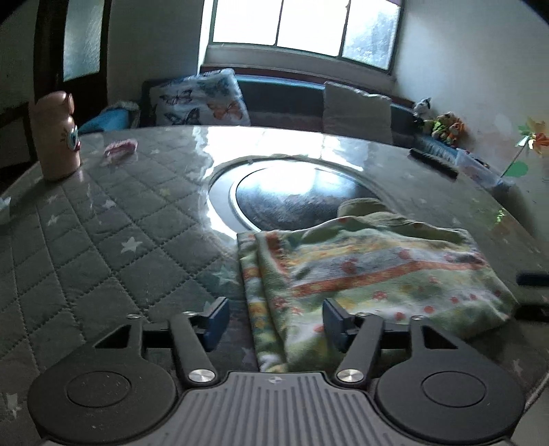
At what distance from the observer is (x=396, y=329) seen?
9.4 cm

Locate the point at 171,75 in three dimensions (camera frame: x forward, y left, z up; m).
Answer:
(1.535, 0.810, 1.268)

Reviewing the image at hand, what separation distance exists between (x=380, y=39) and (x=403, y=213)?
3046 millimetres

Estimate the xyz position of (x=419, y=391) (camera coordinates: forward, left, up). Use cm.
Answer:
(4.6, -3.4, -3.6)

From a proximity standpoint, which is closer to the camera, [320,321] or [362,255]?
[320,321]

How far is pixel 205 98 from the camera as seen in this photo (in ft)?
4.660

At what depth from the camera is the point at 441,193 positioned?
1.523ft

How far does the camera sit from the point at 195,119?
54.66 inches

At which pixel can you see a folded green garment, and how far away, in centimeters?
(377, 271), 22.1 centimeters

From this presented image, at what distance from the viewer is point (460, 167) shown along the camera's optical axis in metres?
1.402

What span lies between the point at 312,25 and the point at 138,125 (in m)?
2.078

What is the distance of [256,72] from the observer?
6.188 feet

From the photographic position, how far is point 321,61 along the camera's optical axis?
213.2 centimetres

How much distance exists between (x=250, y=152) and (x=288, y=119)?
1534mm

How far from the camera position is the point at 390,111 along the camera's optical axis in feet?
5.771

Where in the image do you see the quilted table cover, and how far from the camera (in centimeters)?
(103, 257), 21.4 centimeters

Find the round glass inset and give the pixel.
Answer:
(292, 196)

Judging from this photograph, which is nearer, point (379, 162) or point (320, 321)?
point (320, 321)

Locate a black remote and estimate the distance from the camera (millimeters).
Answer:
(434, 163), 619 millimeters

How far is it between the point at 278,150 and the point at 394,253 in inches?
13.42
